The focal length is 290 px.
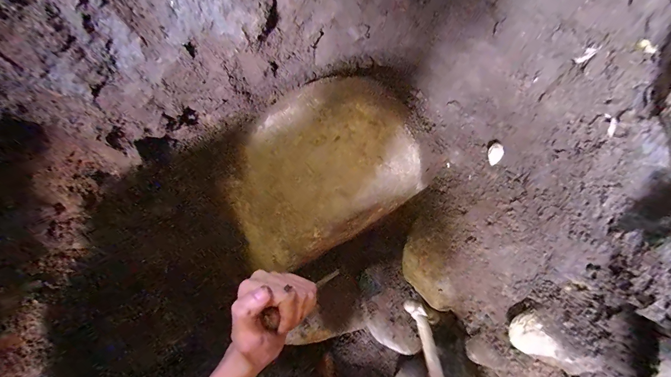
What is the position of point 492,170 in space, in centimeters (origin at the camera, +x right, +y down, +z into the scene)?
(22.8, -2.6, 41.8)

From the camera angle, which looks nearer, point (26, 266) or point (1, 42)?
point (1, 42)

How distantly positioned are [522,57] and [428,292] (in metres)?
0.32

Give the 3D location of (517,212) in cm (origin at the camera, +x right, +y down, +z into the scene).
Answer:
(24.7, 3.3, 39.0)

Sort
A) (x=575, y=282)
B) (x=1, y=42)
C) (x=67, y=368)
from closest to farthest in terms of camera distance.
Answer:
(x=1, y=42)
(x=575, y=282)
(x=67, y=368)

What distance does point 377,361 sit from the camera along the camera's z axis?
1.692 feet

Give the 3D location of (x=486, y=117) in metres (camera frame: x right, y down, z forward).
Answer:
(0.221, -0.104, 0.423)

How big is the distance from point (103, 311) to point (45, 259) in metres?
0.11

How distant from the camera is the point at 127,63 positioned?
33.6 centimetres

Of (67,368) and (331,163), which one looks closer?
(331,163)

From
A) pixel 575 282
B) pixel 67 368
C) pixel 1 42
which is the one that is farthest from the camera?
pixel 67 368

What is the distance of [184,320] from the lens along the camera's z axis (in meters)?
0.49

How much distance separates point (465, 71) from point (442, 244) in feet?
0.79

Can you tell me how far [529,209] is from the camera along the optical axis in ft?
1.27

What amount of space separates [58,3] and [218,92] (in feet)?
0.56

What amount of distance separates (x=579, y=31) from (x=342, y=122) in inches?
10.50

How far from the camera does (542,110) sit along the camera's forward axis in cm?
35.1

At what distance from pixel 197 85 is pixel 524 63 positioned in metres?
0.41

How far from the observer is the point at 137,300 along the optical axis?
451 millimetres

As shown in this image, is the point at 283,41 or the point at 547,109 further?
the point at 283,41

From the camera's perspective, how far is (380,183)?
1.123 feet

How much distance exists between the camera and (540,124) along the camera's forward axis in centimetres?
36.2

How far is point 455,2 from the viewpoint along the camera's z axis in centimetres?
34.1
